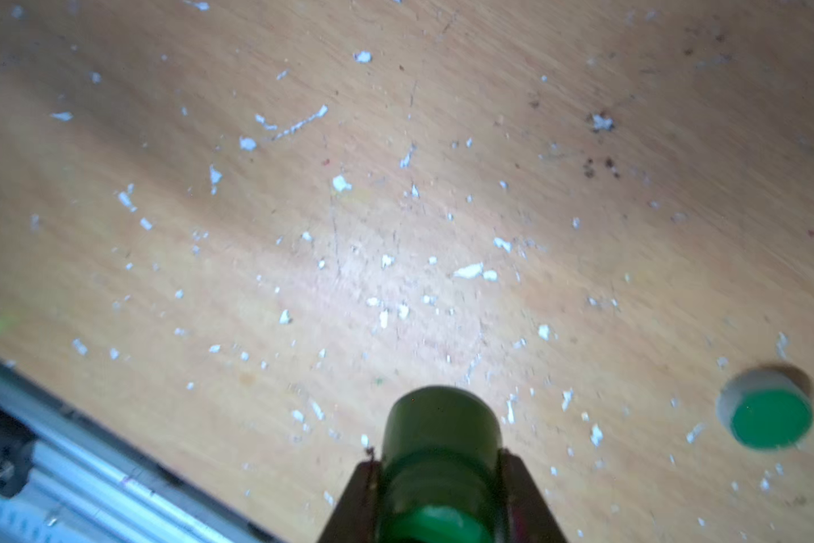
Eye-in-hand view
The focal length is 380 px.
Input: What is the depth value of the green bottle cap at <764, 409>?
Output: 16.7 cm
